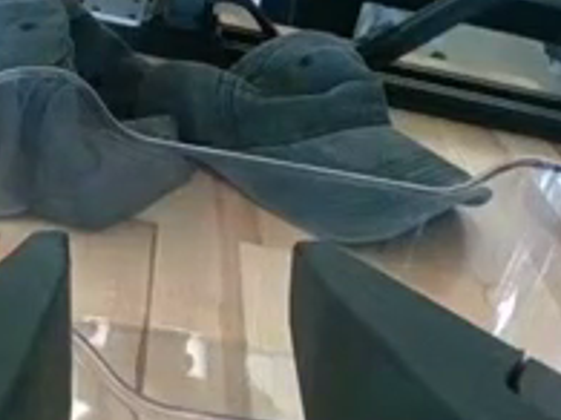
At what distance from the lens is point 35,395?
0.077 metres

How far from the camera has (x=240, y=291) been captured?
0.463 m

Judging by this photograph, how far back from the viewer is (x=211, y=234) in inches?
19.84

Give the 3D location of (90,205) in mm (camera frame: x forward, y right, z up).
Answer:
(463, -96, 2)

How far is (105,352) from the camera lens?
387 mm

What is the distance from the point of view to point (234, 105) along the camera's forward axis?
0.550 meters

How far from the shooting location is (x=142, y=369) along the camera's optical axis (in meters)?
0.386

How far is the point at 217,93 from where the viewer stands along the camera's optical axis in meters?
0.552

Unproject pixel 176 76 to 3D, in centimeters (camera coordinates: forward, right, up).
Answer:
(55.3, -6.3, 8.0)

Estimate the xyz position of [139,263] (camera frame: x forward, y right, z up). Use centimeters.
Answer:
(45.9, -7.1, -2.6)

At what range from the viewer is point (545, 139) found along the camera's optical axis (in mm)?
848

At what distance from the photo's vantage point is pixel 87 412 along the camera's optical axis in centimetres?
35.3
